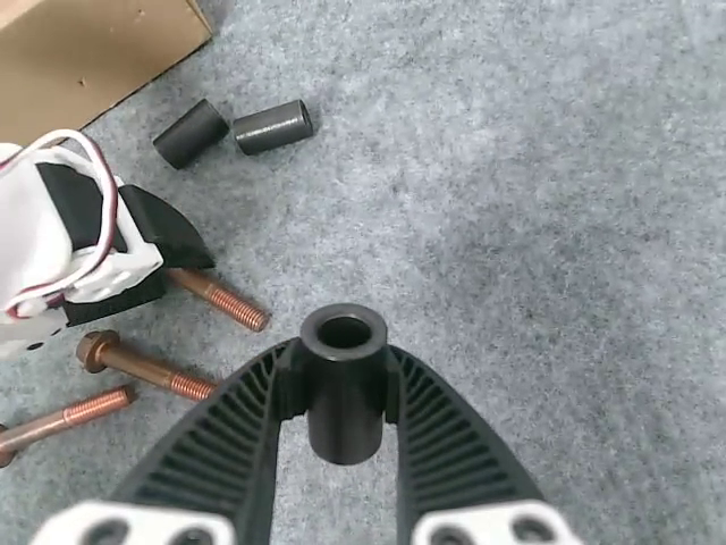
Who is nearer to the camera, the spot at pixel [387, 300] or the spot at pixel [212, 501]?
the spot at pixel [212, 501]
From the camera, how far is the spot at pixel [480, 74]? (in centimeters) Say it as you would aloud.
twenty-four centimetres
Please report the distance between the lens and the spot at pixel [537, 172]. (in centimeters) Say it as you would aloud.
twenty-three centimetres
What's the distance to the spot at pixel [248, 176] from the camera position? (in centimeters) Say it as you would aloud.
twenty-five centimetres
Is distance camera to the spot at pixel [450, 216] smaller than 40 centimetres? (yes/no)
yes
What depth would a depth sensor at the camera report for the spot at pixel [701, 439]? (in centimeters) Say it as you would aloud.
nineteen centimetres
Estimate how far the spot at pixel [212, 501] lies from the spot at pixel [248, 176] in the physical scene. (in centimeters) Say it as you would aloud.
twenty centimetres
